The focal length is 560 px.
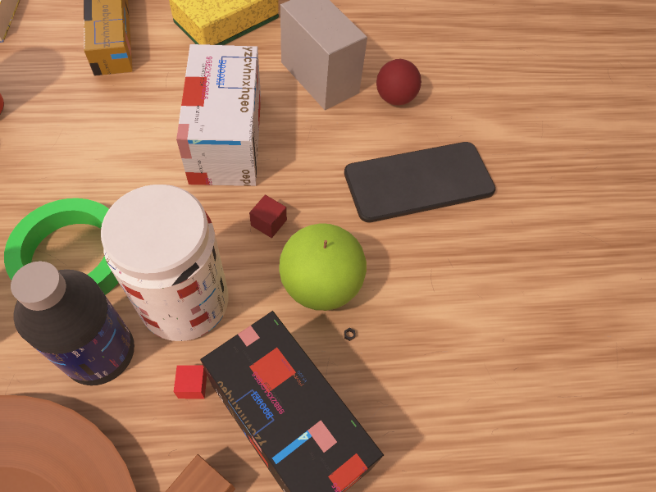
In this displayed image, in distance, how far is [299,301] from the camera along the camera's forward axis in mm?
488

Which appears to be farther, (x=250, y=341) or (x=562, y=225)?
(x=562, y=225)

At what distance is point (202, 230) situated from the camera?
400 mm

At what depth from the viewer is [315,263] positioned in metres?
0.466

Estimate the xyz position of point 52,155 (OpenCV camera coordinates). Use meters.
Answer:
(-0.286, -0.094, 0.588)

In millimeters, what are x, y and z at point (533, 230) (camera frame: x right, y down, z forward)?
(210, -15, 577)

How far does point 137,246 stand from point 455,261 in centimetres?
30.5

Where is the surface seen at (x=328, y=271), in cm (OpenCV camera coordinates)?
(0.0, 2.1, 46.6)

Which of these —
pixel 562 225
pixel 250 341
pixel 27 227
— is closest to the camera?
pixel 250 341

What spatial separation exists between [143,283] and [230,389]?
0.320 feet

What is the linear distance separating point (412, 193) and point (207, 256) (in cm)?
25.1

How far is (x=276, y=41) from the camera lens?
2.262 feet

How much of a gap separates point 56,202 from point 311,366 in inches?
11.81

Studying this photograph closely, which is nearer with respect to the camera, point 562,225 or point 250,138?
point 250,138

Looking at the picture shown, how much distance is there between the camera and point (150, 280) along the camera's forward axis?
1.289 ft

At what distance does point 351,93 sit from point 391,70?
0.186 ft

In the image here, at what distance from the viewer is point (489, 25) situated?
72.6cm

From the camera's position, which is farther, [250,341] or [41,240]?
[41,240]

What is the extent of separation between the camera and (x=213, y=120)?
0.529 m

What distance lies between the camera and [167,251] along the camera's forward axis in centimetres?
39.0

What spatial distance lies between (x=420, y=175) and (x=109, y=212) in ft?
1.051

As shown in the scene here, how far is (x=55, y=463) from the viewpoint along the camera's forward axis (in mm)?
437

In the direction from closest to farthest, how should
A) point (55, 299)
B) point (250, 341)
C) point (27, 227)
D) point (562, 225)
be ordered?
point (55, 299)
point (250, 341)
point (27, 227)
point (562, 225)
